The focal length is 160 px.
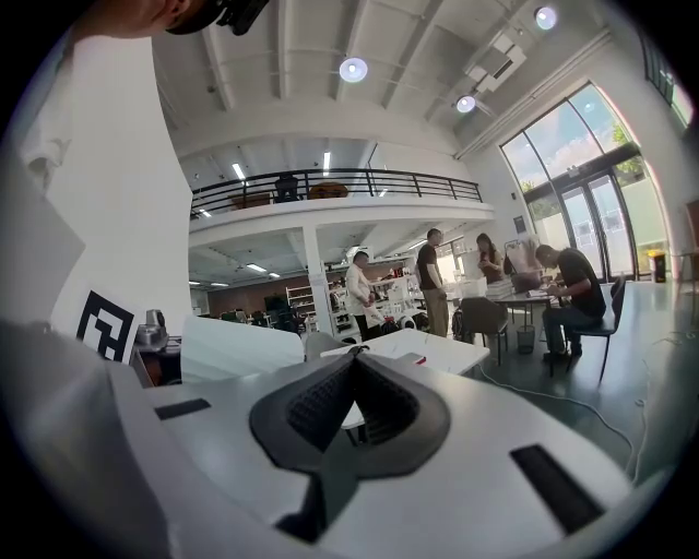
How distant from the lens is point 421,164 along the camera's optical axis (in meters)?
4.061

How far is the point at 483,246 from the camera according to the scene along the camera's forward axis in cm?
202.9

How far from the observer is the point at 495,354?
155.5 cm

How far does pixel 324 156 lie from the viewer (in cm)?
504.2

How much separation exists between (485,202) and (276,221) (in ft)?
19.178

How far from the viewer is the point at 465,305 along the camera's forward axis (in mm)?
1547

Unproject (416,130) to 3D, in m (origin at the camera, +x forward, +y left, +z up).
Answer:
(3.984, -1.971, 4.555)

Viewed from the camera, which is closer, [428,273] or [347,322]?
[428,273]

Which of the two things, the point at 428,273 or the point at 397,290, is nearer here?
the point at 428,273

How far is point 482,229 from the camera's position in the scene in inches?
175.67

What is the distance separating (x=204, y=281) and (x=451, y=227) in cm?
944.2

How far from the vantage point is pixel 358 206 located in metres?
3.031

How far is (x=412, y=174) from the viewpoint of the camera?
366.7 centimetres

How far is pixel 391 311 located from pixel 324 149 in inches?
232.09

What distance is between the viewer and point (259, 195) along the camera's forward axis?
117.94 inches

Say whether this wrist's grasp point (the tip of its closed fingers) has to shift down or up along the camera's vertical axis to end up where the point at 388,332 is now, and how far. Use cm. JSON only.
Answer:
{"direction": "down", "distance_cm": 95.8}

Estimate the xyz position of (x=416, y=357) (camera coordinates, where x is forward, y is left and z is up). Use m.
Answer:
(0.697, -0.294, -0.384)

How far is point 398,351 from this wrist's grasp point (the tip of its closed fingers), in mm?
895

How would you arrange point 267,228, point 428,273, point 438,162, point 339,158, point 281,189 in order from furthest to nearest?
point 339,158 > point 438,162 > point 281,189 > point 267,228 > point 428,273

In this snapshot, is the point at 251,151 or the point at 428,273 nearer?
the point at 428,273

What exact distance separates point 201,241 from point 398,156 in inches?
202.82

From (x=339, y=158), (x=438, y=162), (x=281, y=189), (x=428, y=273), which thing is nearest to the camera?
(x=428, y=273)

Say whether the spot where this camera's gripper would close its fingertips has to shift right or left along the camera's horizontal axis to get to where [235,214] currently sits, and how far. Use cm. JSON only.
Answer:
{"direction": "left", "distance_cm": 214.7}

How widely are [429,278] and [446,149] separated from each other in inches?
199.66

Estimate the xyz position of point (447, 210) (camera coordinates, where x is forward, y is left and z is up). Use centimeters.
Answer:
(356.4, -228.5, 160.1)

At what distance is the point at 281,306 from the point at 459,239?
754.7 cm

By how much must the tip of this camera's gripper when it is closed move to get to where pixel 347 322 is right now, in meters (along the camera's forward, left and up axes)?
(3.299, 0.116, -0.944)
